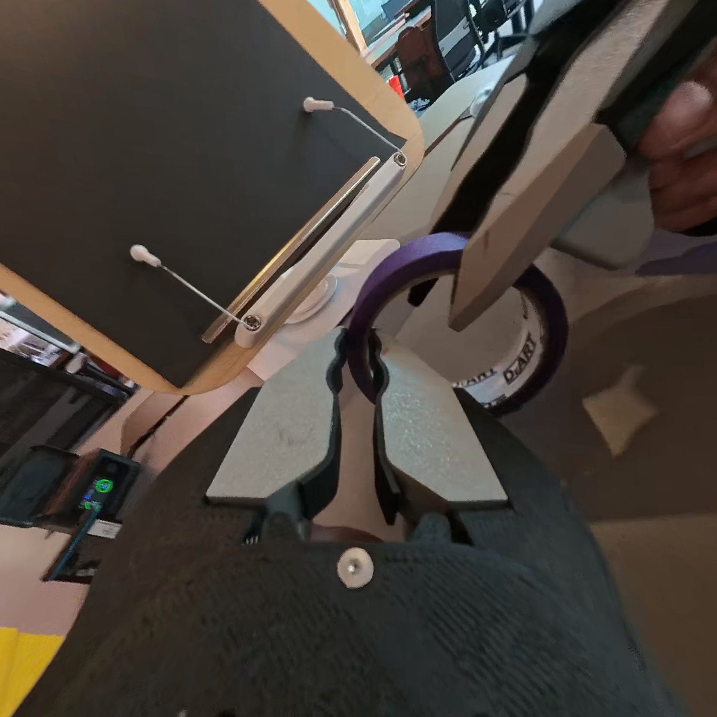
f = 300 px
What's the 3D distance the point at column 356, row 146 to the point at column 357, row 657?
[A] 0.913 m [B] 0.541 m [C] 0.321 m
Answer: [C] 0.321 m
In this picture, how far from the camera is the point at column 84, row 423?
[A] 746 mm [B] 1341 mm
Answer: [B] 1341 mm
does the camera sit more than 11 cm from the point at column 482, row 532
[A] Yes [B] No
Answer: [B] No
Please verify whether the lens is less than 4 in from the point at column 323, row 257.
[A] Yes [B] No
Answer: [B] No
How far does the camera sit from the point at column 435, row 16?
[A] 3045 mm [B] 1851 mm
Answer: [B] 1851 mm
